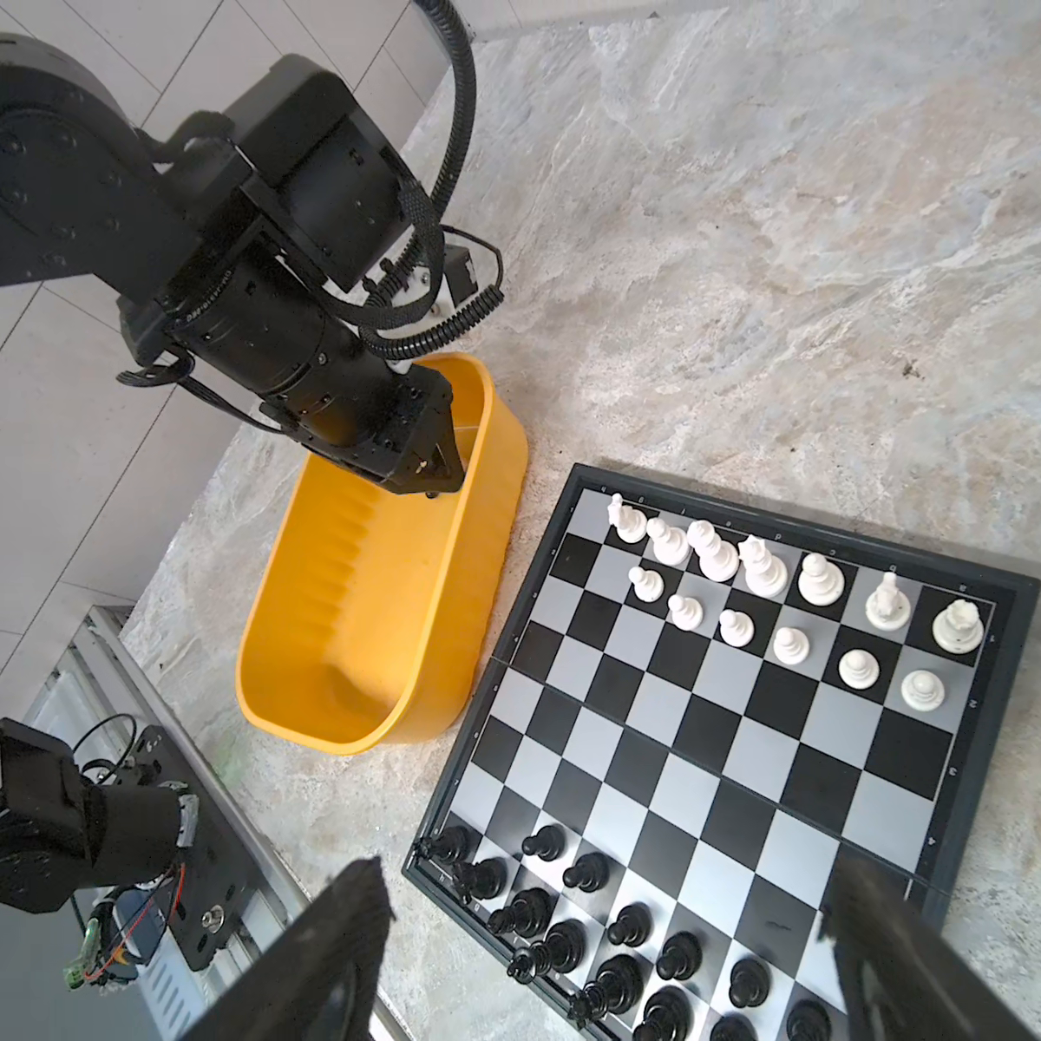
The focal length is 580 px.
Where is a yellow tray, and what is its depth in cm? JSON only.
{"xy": [376, 598], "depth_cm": 44.5}
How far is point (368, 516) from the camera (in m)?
0.47
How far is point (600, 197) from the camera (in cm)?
48.0
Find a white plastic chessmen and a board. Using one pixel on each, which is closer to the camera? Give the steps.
White plastic chessmen: pixel (959, 619), depth ≈ 23.4 cm
Board: pixel (711, 764), depth ≈ 28.0 cm
Depths: 23.4 < 28.0
Answer: white plastic chessmen
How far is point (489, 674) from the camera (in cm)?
35.3
